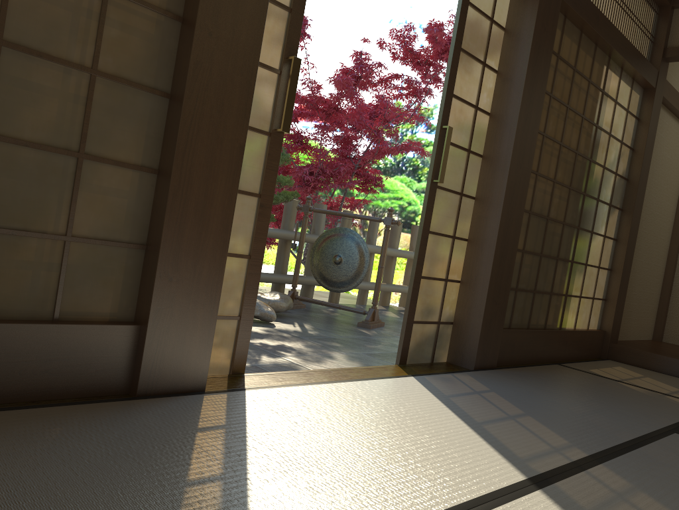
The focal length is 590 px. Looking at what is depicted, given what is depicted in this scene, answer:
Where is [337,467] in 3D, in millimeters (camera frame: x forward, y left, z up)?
(1579, 4, -571)

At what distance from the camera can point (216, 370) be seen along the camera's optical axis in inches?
92.3

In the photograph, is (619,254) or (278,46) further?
(619,254)

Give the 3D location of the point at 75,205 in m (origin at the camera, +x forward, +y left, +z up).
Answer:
(1.76, 0.79, 0.15)

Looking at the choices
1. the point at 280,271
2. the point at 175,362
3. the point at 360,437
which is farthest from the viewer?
the point at 280,271

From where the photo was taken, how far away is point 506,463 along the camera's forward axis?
1844 mm

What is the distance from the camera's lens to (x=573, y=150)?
4.04 m

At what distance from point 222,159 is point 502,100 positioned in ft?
6.61

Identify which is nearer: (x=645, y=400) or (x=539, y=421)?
(x=539, y=421)

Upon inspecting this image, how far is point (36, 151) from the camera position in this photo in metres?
1.67

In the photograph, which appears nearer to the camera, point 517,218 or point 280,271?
point 517,218

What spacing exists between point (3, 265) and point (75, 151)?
0.38 m

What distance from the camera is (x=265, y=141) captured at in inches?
92.8

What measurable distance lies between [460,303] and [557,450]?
4.74 feet

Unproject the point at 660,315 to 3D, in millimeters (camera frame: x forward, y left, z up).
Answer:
(5794, -3165, -598)

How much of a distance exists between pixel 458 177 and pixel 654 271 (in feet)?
10.8

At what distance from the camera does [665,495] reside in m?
1.80

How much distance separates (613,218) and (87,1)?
4.24 m

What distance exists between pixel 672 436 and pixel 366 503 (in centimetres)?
181

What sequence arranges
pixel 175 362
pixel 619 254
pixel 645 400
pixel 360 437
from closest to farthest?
pixel 360 437 < pixel 175 362 < pixel 645 400 < pixel 619 254

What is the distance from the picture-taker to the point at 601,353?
4.84 meters

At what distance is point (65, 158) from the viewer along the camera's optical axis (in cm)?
173

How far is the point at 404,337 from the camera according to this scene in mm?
3167
